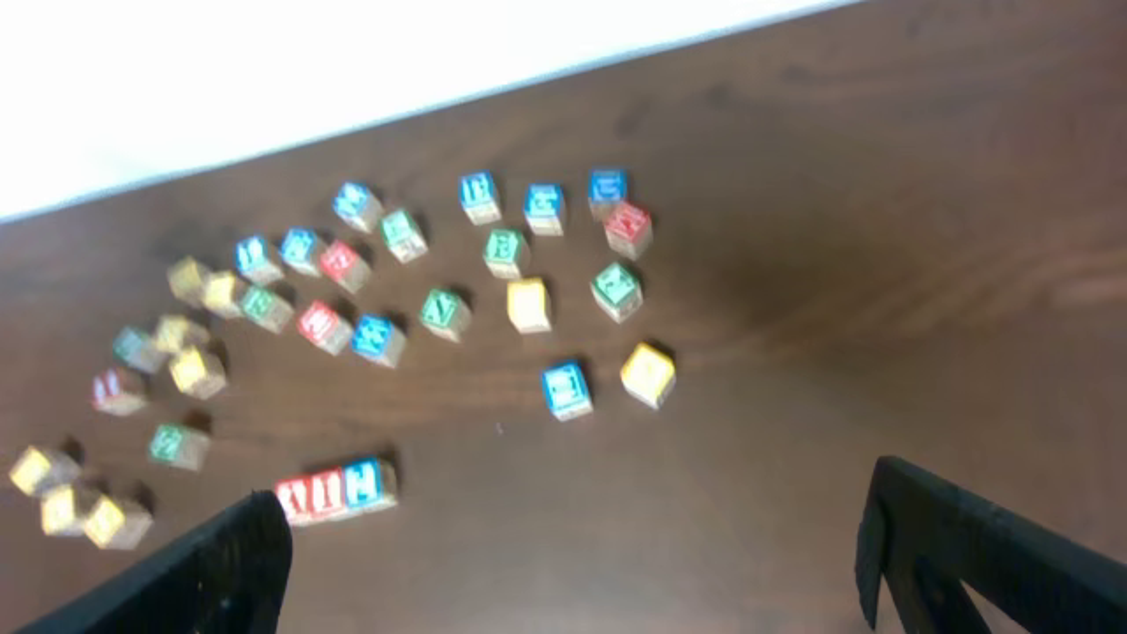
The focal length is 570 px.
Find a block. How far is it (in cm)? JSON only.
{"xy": [566, 386], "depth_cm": 44.0}
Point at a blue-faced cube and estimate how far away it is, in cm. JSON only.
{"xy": [479, 191], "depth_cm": 53.4}
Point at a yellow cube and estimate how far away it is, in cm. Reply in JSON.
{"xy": [530, 317], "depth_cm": 47.3}
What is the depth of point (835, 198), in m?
0.49
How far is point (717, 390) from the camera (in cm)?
44.6
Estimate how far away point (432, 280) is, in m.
0.54
